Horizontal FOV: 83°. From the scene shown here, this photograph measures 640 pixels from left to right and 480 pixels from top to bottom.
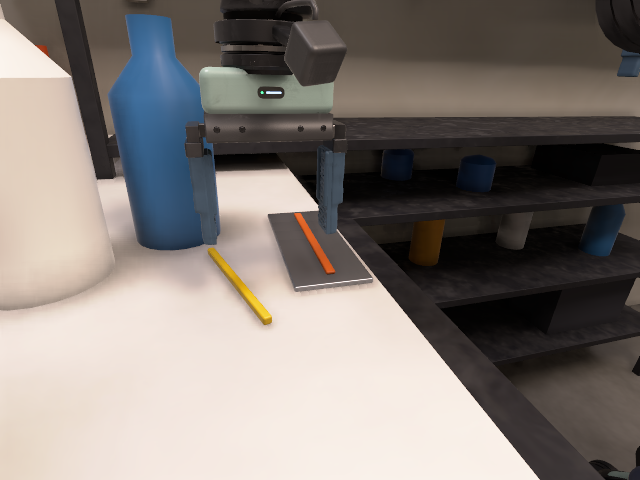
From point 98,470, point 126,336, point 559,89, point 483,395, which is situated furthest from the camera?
point 559,89

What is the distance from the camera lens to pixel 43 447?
0.650 feet

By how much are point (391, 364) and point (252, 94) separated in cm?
21.5

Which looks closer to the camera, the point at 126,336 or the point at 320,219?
the point at 126,336

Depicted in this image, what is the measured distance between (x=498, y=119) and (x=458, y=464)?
126.1cm

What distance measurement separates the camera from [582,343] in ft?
4.330

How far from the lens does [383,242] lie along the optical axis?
1389 millimetres

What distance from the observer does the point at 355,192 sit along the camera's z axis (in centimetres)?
103.6

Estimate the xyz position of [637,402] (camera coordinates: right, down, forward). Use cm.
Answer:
(121.8, 62.4, 139.7)

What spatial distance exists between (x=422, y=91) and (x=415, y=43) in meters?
0.144

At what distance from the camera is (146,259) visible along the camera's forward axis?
396 millimetres

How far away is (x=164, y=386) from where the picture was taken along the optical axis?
23.8 centimetres

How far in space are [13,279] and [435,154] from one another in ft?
4.074

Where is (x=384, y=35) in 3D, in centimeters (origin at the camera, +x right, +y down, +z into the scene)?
(19.2, -60.9, 108.4)

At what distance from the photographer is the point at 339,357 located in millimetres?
267

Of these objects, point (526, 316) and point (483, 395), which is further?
point (526, 316)

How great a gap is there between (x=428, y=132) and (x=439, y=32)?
451mm

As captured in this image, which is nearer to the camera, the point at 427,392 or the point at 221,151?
the point at 427,392

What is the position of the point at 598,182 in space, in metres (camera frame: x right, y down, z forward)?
(0.886, -0.183, 1.158)

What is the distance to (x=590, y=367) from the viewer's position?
1.561 m

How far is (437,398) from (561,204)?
999 millimetres

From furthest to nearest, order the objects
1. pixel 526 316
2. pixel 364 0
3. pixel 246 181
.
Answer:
pixel 526 316 → pixel 364 0 → pixel 246 181

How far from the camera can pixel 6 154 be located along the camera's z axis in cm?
26.6
